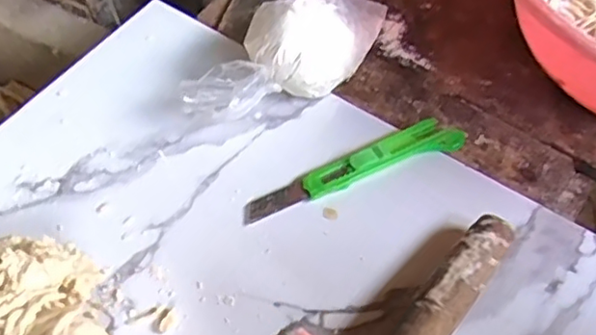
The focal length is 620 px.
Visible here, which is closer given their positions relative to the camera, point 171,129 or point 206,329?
point 206,329

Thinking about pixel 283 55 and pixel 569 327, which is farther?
pixel 283 55

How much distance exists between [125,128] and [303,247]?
18.9 cm

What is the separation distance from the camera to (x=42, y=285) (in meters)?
0.413

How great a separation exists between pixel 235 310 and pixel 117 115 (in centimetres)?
21.1

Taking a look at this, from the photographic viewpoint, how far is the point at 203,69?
57.6 centimetres

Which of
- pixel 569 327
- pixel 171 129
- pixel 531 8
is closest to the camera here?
pixel 569 327

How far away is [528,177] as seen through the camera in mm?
522

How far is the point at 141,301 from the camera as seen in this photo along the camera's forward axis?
0.450 m

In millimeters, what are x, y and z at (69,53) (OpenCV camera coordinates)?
(-320, -158, 910)

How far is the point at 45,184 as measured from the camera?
51.0 centimetres

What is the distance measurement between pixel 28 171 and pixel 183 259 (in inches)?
6.08

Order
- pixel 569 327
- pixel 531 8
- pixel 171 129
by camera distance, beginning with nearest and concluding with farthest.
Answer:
pixel 569 327
pixel 531 8
pixel 171 129

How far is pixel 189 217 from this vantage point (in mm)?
492

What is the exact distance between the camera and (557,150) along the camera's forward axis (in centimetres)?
53.9

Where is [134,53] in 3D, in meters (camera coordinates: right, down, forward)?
(-0.147, -0.102, 0.583)

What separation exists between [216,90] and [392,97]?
160 millimetres

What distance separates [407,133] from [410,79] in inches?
3.17

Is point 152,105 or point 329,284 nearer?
point 329,284

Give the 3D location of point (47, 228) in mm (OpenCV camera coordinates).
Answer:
(-193, 48, 487)

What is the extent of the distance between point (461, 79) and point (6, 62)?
0.738m

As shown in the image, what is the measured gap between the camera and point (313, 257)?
1.545 ft

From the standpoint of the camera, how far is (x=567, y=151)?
54.0 cm
